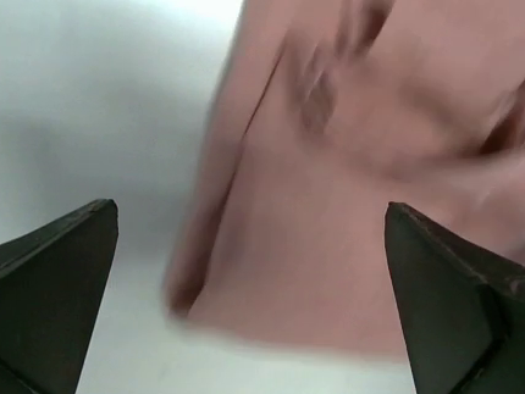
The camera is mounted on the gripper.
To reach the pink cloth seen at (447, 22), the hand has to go right.
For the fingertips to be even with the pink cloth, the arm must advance 12.9 cm.
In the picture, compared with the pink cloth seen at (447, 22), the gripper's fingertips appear lower.
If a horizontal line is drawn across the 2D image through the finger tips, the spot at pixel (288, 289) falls below it.
